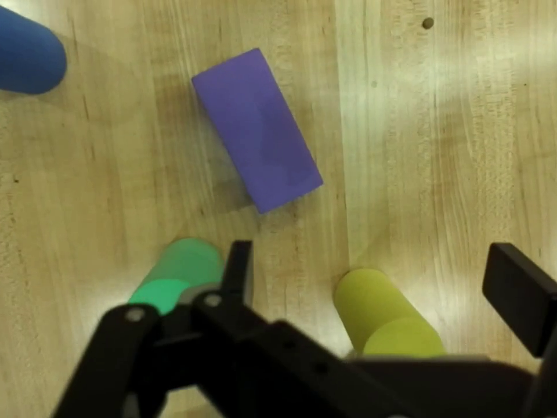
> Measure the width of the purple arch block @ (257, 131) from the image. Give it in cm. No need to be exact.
4 cm
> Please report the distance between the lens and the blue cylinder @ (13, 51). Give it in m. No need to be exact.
0.19 m
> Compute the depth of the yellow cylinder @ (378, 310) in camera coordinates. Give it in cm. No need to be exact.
21 cm
